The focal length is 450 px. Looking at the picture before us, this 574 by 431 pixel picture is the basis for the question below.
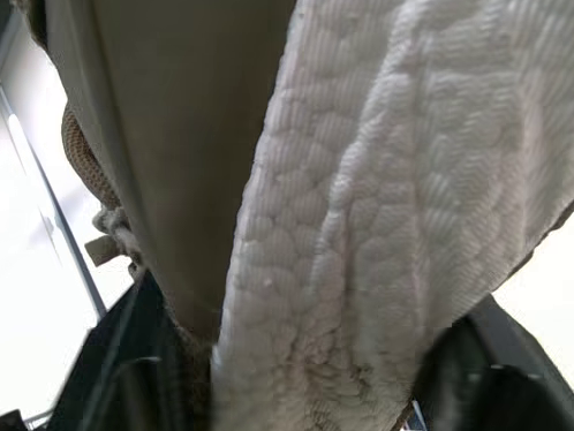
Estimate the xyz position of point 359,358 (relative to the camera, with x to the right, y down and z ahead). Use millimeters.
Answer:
(11, 22, 68)

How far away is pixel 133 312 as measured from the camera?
0.220 ft

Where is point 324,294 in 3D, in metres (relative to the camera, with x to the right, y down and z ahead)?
(0.005, 0.011, 0.061)

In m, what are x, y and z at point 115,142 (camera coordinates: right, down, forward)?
(-0.025, -0.011, 0.065)

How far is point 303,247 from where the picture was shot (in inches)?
2.34

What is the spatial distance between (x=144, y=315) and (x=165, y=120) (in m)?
0.03

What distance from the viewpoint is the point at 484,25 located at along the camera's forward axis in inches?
2.48

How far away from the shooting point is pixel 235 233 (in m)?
0.06

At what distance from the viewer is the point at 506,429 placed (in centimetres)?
6.3

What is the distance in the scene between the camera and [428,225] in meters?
0.06

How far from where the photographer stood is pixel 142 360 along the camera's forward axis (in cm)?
6.1

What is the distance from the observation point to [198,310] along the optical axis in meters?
0.07

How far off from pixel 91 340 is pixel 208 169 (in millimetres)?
31

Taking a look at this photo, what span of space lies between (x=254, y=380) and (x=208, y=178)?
0.102ft

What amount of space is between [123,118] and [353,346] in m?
0.05

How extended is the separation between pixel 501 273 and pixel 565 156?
0.78 inches

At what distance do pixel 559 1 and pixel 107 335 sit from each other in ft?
0.26

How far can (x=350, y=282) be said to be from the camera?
0.06m
